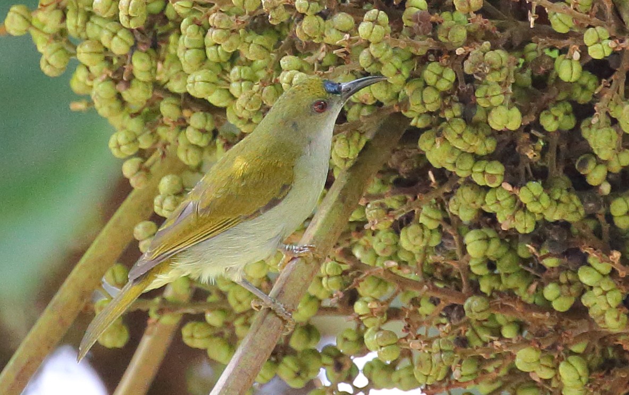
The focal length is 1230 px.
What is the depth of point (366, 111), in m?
0.32
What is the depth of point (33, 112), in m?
0.43
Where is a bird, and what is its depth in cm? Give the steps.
Location: (243, 202)
Edge pixels: (80, 360), (369, 76)
Span in the image = √((369 − 80)² + (360 − 76)²) = 405 px
True span ≈ 12.2 cm
Depth = focal length × true span ÷ span in the image = 1230 × 12.2 ÷ 405 = 37.1 cm
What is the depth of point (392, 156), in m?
0.33
